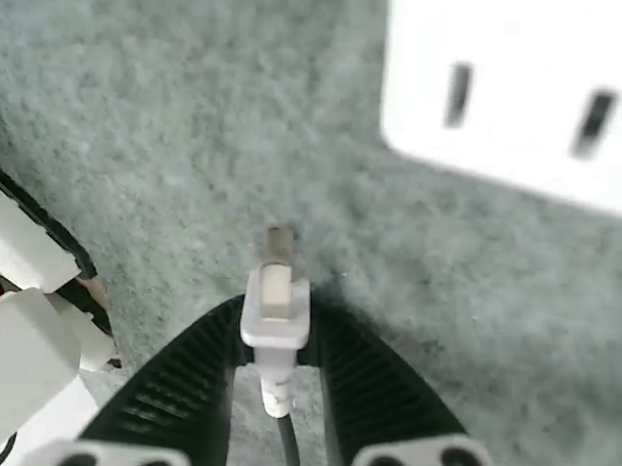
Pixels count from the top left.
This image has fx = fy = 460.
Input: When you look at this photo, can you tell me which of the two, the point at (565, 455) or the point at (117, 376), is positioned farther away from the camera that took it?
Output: Looking at the point at (565, 455) and the point at (117, 376), the one further back is the point at (117, 376).
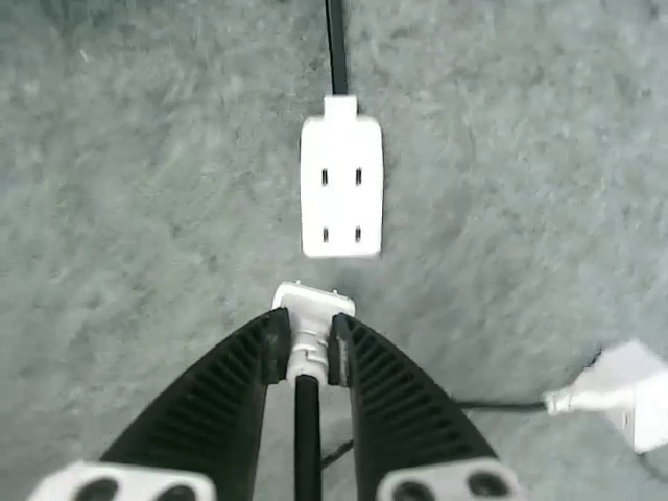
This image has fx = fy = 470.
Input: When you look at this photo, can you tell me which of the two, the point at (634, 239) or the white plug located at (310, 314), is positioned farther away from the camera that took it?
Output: Looking at the point at (634, 239) and the white plug located at (310, 314), the one further back is the point at (634, 239).
